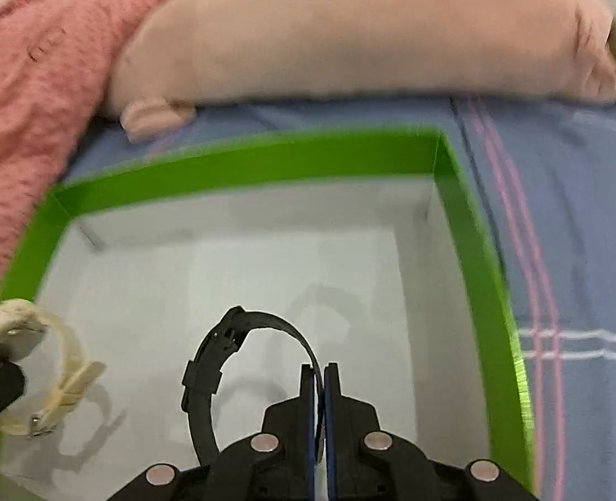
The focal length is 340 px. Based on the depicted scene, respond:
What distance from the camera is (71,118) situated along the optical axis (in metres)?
0.32

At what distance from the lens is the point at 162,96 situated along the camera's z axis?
13.71 inches

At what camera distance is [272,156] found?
0.19 m

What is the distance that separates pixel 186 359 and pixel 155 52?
0.35 metres

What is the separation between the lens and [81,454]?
0.15 m

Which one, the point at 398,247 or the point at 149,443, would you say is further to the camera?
the point at 398,247

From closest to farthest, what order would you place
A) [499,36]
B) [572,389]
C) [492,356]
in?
[492,356]
[572,389]
[499,36]

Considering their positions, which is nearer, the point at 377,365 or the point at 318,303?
the point at 377,365

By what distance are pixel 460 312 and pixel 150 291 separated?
0.20m

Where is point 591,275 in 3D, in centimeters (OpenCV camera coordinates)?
(19.7, 1.1, 17.9)

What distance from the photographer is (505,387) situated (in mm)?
98

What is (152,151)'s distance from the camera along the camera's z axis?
0.34 metres

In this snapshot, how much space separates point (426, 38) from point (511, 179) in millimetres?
149

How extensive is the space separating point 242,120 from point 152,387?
27.4cm

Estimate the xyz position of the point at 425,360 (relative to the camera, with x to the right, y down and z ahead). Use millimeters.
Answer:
(61, 57, 166)

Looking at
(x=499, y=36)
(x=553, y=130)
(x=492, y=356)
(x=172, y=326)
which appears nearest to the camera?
(x=492, y=356)

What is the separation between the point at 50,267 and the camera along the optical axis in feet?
0.66

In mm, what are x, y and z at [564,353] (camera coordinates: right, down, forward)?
(150, 56, 153)

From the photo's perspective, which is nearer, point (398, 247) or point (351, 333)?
point (351, 333)

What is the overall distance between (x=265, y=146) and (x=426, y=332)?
5.32 inches

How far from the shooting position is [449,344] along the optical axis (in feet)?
0.55

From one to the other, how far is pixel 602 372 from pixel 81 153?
0.58 m

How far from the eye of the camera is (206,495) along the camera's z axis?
0.06 m
